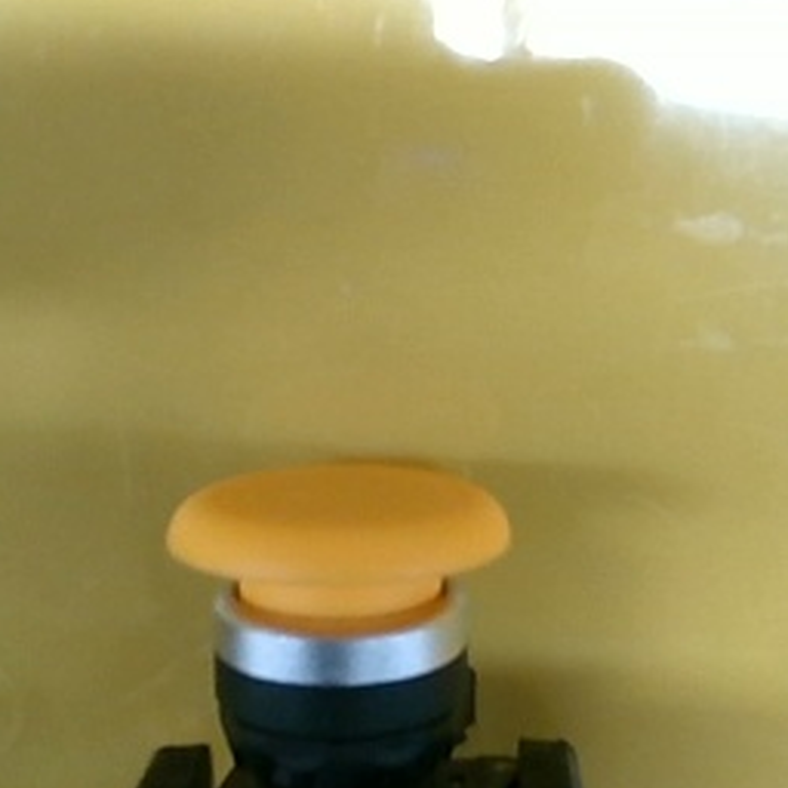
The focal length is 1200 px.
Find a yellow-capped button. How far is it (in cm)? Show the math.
Pixel: (333, 549)
Endpoints: (170, 549), (506, 549)
Size in pixels = 506 - 170 = 336 px
Real size: about 3.8 cm
Distance = focal length * real size / size in pixels = 1200 * 3.8 / 336 = 13.6 cm
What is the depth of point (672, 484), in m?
0.16
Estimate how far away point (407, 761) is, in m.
0.13
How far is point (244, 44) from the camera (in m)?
0.15
